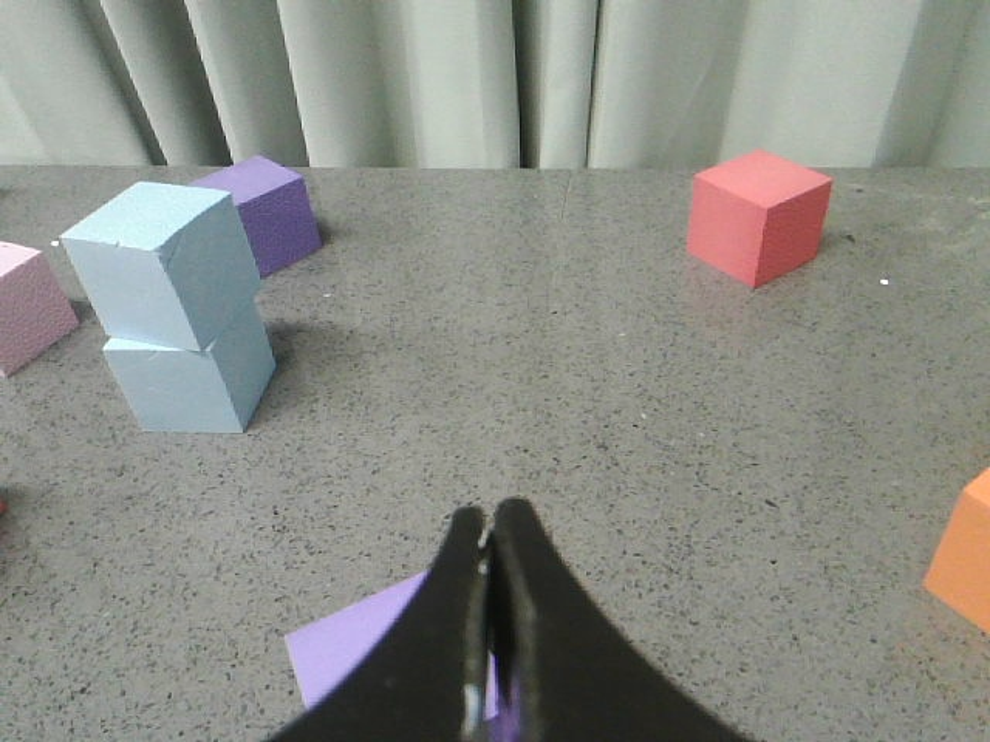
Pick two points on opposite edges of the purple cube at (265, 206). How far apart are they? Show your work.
Actual span ≈ 8.2 cm
Edge pixels: (233, 164), (304, 256)
Span in the image = √((304 − 233)² + (256 − 164)²) = 116 px
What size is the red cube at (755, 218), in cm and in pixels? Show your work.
Actual span ≈ 8.3 cm
Edge pixels: (693, 204), (820, 233)
Span in the image = √((820 − 693)² + (233 − 204)²) = 130 px
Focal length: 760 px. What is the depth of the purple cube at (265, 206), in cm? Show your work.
Depth = focal length × actual span / span in the image = 760 × 8.2 / 116 = 53.7 cm
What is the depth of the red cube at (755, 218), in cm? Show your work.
Depth = focal length × actual span / span in the image = 760 × 8.3 / 130 = 48.5 cm
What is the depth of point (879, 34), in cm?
56.5
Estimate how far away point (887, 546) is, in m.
0.34
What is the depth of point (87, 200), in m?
0.67
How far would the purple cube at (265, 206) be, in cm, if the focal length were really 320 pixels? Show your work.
Depth = focal length × actual span / span in the image = 320 × 8.2 / 116 = 22.6 cm
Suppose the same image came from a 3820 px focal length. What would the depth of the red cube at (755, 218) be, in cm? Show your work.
Depth = focal length × actual span / span in the image = 3820 × 8.3 / 130 = 243.9 cm
